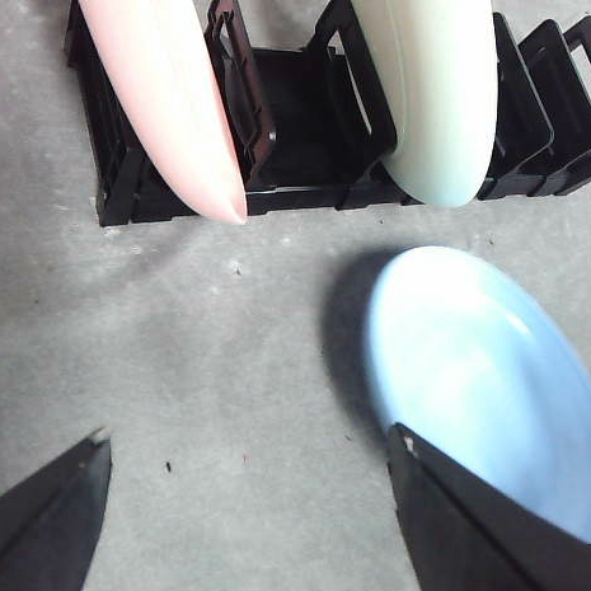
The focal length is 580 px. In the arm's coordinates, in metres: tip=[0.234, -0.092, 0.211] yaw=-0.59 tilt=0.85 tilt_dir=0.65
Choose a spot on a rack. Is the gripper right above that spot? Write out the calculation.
Rack: pixel (291, 116)
Going straight down, the gripper lands at: (120, 518)
Error right in the image ≈ 0.087 m
Error up in the image ≈ 0.258 m
Image right, in the arm's axes = (cos(yaw), sin(yaw)) = (cos(-0.59), sin(-0.59)) = (0.831, -0.556)
Image up, in the arm's axes = (-sin(yaw), cos(yaw)) = (0.556, 0.831)
Move = error right × image right + error up × image up = 0.087 × (0.831, -0.556) + 0.258 × (0.556, 0.831) = (0.216, 0.166) m
Goal = tip + move = (0.234, -0.092) + (0.216, 0.166) = (0.450, 0.074) m
Length of the move = √(0.216² + 0.166²) = 0.272 m
Lined up (within 0.02 m)? 0.272 ≥ 0.02, so no
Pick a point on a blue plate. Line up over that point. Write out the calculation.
Blue plate: pixel (482, 381)
Going straight down, the gripper lands at: (120, 518)
Error right in the image ≈ 0.239 m
Error up in the image ≈ 0.095 m
Image right, in the arm's axes = (cos(yaw), sin(yaw)) = (cos(-0.59), sin(-0.59)) = (0.831, -0.556)
Image up, in the arm's axes = (-sin(yaw), cos(yaw)) = (0.556, 0.831)
Move = error right × image right + error up × image up = 0.239 × (0.831, -0.556) + 0.095 × (0.556, 0.831) = (0.251, -0.054) m
Goal = tip + move = (0.234, -0.092) + (0.251, -0.054) = (0.485, -0.146) m
Length of the move = √(0.251² + (-0.054)²) = 0.257 m
Lined up already (within 0.02 m)? 0.257 ≥ 0.02, so no
